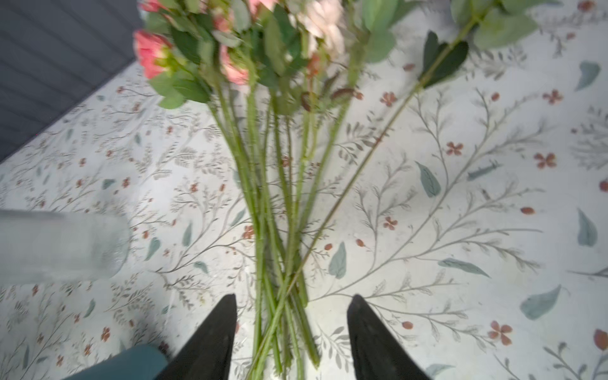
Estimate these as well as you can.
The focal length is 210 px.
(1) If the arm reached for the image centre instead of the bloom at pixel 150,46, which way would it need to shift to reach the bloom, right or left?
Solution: Left
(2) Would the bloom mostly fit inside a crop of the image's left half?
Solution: Yes
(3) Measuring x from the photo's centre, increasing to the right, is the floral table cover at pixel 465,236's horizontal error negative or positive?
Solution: Positive
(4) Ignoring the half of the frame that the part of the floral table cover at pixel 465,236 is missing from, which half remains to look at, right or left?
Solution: Right
